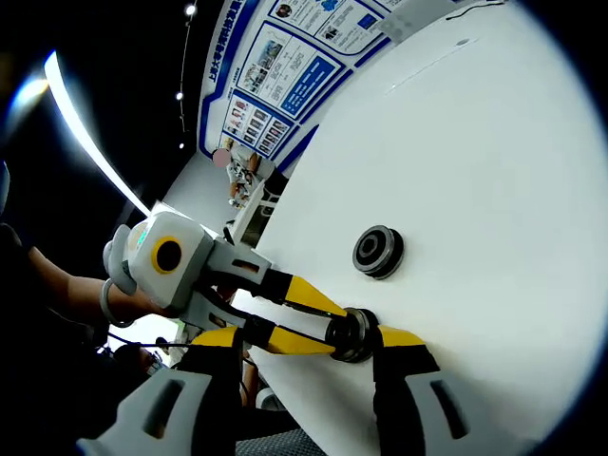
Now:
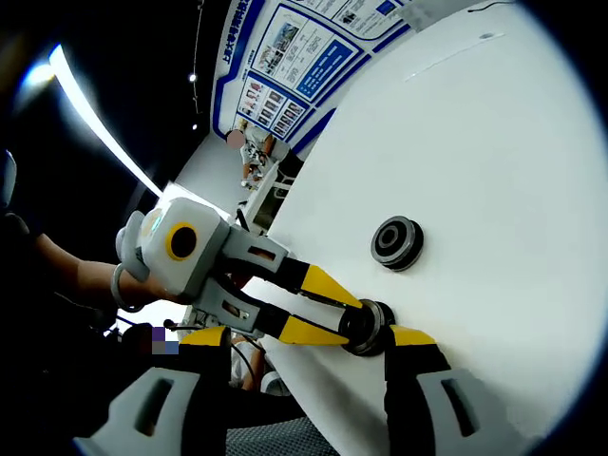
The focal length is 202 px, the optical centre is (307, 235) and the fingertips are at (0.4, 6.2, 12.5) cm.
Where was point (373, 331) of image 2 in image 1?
[359, 338]
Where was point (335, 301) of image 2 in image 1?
[320, 311]
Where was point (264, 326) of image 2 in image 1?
[251, 337]
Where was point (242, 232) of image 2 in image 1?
[226, 245]
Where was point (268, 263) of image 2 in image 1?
[252, 275]
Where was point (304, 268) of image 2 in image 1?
[287, 279]
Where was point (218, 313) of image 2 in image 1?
[206, 326]
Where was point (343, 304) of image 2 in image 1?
[328, 313]
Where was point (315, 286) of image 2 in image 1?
[299, 296]
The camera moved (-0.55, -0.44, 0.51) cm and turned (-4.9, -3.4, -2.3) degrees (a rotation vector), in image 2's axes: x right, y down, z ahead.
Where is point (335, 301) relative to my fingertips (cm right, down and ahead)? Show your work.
Same point in image 1: (320, 311)
Lens distortion: small
Corrected for the turn = (320, 311) rotated by (4.9, 3.4, 2.3) degrees = (329, 293)
Disparity in y = 293 - 301 = -8 px, too small to triangulate
Estimated depth ≈ 13.6 cm
Right of the camera ≈ 2.0 cm
Down from the camera ≈ 4.7 cm
Offset = (right, down, depth) - fingertips = (2.0, 4.7, 13.6) - (0.4, 6.2, 12.5) = (1.6, -1.5, 1.1) cm
Between the fingers? maybe
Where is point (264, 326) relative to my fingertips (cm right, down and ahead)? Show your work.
Same point in image 1: (251, 337)
Lens distortion: too large to triangulate
Estimated depth ≈ 13.3 cm
Right of the camera ≈ -3.1 cm
Down from the camera ≈ 6.6 cm
Offset = (right, down, depth) - fingertips = (-3.1, 6.6, 13.3) - (0.4, 6.2, 12.5) = (-3.5, 0.4, 0.8) cm
Between the fingers? maybe
